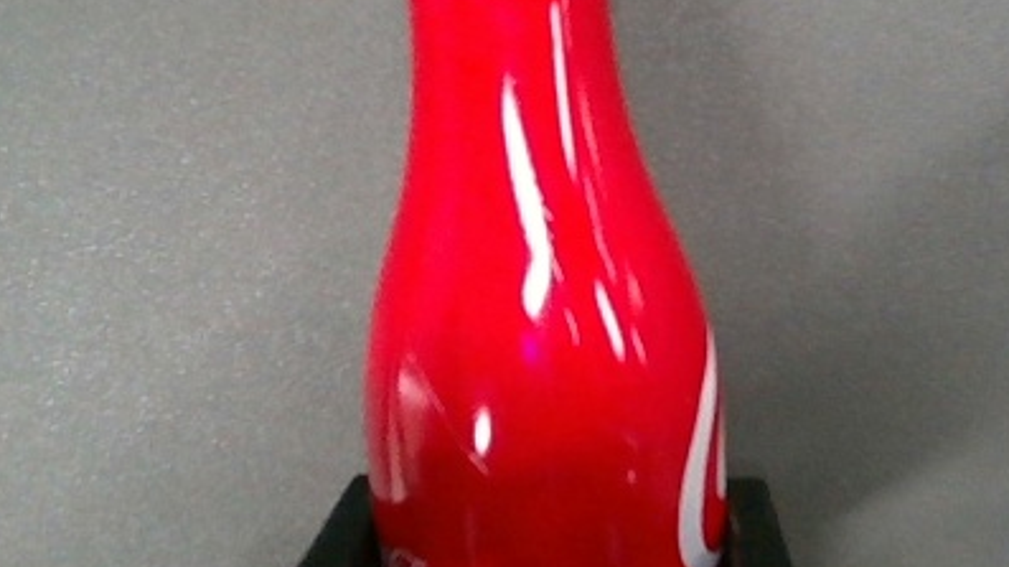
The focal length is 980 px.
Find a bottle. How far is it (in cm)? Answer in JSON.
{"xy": [542, 403], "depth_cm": 11.5}
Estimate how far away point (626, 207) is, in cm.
12.3
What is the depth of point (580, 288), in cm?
11.8
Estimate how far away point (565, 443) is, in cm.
11.5
